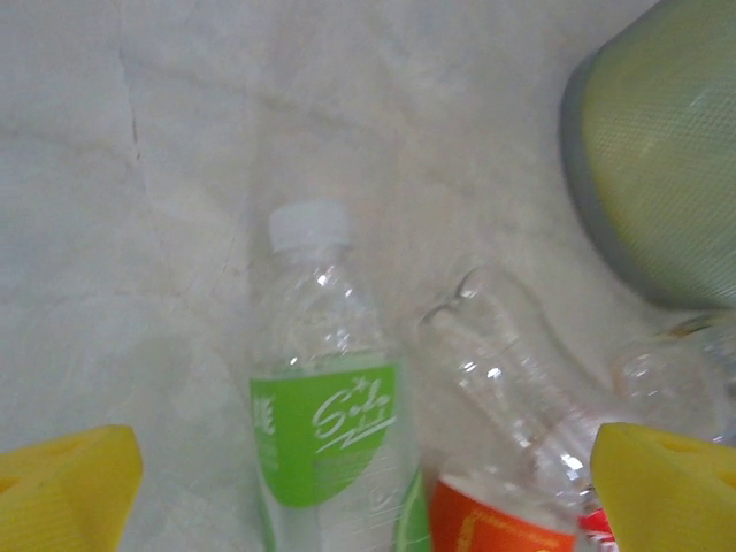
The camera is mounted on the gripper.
[request] Which side of the image would the bin at <667, 150> move toward on its way to the green-labelled bottle at <328, 424>, the left or the right?
[reply] left
[request] Down or up in the picture: which way must the green-labelled bottle at <328, 424> go to end up at the bin at <667, 150>?
[reply] up
[request] Horizontally in the image, which side of the orange-labelled bottle at <506, 403> is the gripper on?
[reply] left
[request] If a person carried the orange-labelled bottle at <506, 403> to the green-labelled bottle at <328, 424>, would they be moving it farther from the camera or closer to the camera?
[reply] closer
